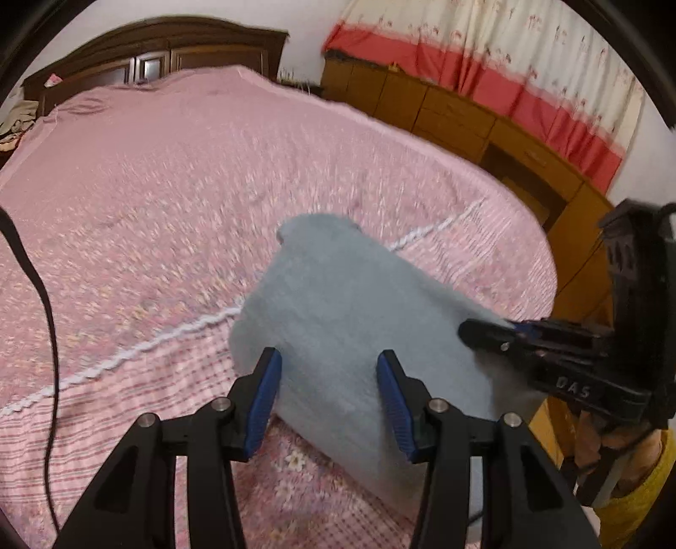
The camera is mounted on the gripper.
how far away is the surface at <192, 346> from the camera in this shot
approx. 6.2 inches

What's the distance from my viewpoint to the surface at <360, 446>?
approx. 4.4 inches

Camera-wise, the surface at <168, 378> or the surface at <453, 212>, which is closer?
the surface at <168, 378>

